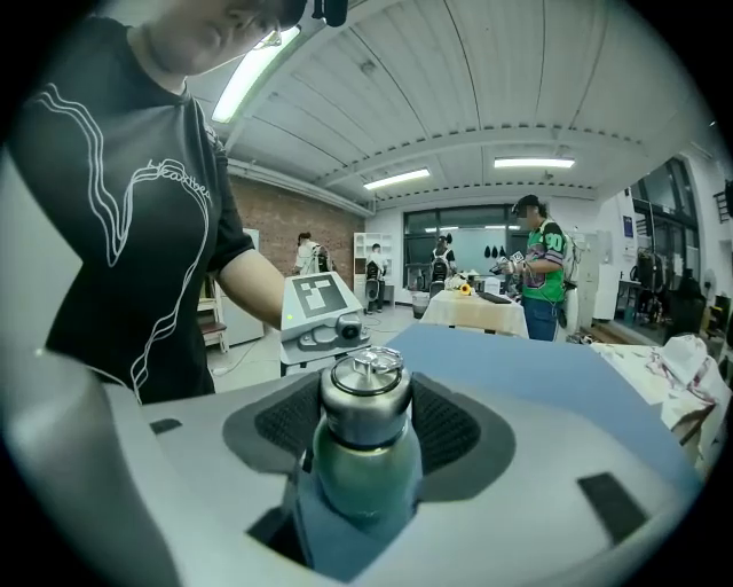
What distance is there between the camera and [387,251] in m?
4.45

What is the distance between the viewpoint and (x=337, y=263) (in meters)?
4.16

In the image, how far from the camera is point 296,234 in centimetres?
317.0

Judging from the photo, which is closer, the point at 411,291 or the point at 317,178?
the point at 317,178

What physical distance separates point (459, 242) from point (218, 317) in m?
4.82

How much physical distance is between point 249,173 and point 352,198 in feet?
8.83

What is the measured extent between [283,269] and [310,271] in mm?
900

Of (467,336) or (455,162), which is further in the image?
(455,162)

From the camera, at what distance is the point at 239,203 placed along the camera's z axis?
221.4 cm

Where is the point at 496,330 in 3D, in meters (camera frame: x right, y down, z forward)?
(0.948, 0.297, 1.059)

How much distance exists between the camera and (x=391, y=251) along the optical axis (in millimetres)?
4475

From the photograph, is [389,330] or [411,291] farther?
[411,291]

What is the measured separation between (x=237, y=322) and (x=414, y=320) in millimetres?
2968

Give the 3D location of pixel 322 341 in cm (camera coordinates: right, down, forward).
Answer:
(-4.3, 5.1, 16.5)

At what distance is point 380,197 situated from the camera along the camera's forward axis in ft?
14.03

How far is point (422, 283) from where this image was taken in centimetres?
442.6

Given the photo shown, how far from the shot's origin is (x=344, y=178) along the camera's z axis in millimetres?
2845
